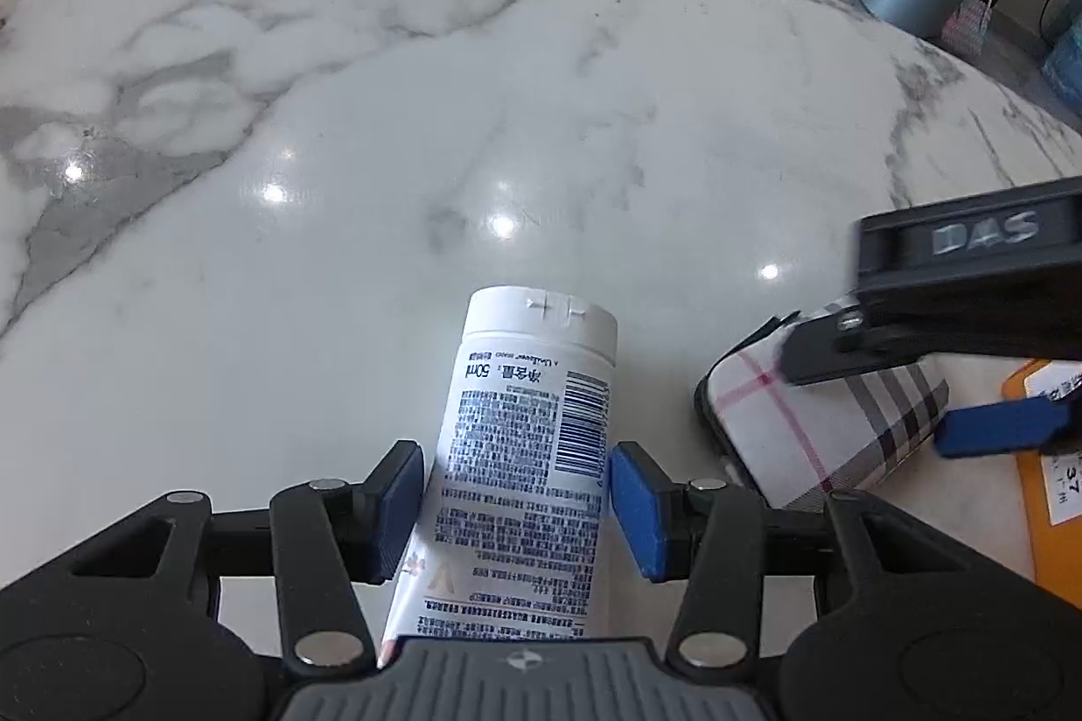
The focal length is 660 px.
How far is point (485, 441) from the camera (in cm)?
14.0
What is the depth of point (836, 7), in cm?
39.2
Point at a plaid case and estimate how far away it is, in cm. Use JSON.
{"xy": [819, 420], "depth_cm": 18.0}
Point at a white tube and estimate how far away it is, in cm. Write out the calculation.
Location: (521, 446)
Endpoints: (432, 465), (604, 490)
Size in pixels = sqrt((604 - 432)^2 + (490 - 465)^2) = 174 px
True size ≈ 3.9 cm
Distance from the camera = focal length * true size / size in pixels = 660 * 3.9 / 174 = 14.8 cm
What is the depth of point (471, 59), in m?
0.255
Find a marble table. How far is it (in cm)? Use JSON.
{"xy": [346, 114], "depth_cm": 22.3}
